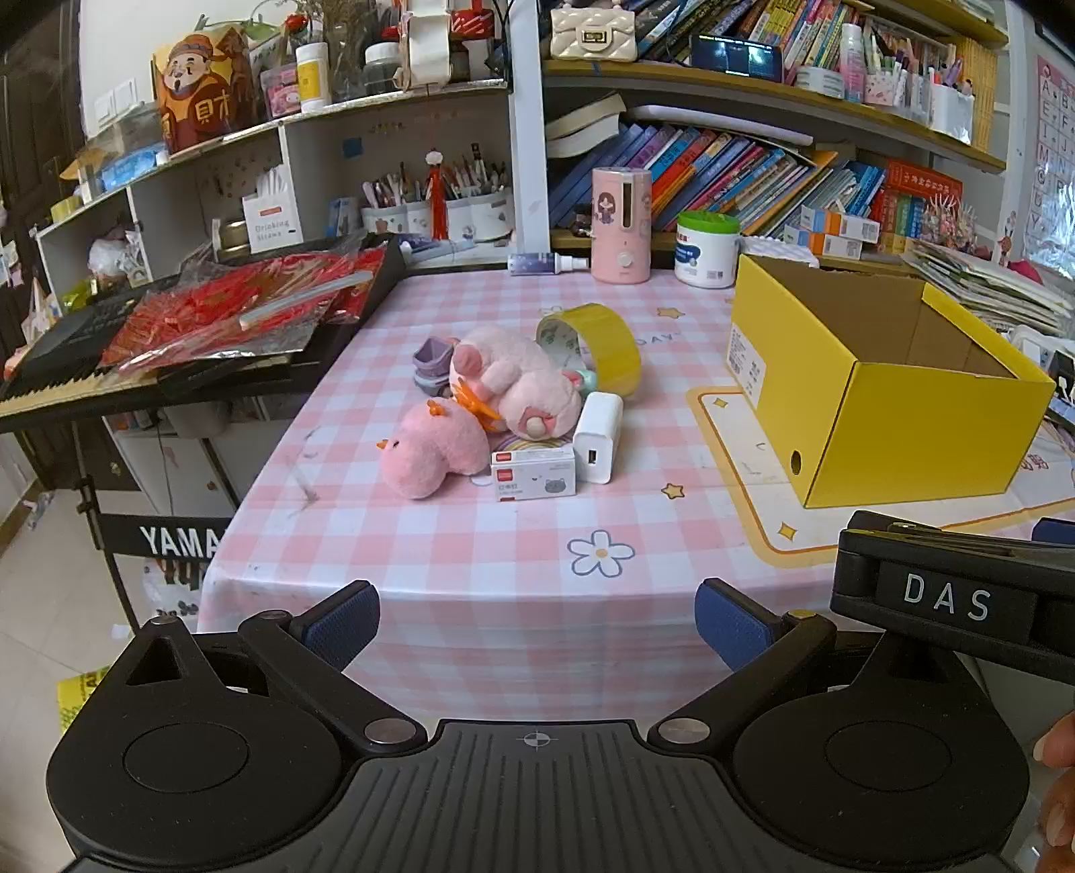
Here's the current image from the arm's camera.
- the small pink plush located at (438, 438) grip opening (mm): 53
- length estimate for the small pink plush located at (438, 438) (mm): 75
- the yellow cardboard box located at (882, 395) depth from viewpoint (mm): 255
